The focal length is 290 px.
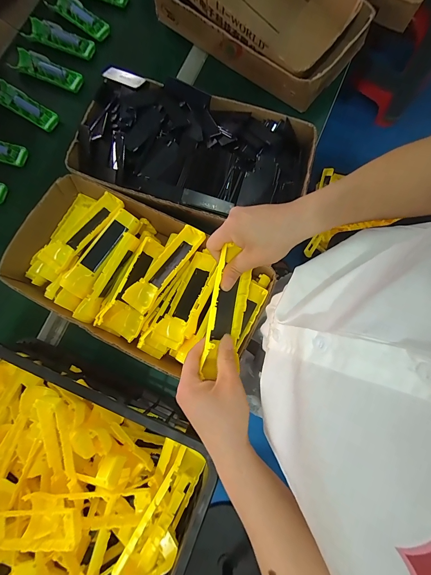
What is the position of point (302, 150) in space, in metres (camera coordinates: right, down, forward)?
(0.161, -0.253, 0.529)

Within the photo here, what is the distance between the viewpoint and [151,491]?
37.4 cm

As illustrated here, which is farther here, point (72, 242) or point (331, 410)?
point (72, 242)

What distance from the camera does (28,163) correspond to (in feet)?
2.06

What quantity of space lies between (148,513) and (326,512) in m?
0.26

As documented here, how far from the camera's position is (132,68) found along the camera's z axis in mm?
709

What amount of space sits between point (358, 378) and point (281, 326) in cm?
9.9

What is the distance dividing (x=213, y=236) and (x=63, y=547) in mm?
419

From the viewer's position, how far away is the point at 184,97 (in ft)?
1.77

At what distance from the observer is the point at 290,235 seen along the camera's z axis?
0.970 ft

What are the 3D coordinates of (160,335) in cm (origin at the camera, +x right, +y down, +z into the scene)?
(-8.7, 7.5, 45.3)

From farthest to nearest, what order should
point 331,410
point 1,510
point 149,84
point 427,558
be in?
point 149,84 → point 1,510 → point 331,410 → point 427,558

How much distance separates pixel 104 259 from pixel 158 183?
168mm

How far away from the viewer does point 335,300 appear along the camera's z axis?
0.27m

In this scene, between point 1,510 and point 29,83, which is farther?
point 29,83

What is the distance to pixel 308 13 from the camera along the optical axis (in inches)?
25.23

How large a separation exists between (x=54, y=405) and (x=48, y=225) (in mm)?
335

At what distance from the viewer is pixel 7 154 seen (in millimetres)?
605

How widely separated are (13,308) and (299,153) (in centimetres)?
67.9

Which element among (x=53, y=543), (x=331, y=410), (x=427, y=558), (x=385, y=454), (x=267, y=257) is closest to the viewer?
(x=427, y=558)

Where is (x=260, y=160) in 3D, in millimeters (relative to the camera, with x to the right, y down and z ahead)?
(79, -220, 498)

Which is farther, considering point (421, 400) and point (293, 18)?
point (293, 18)

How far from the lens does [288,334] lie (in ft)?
0.90
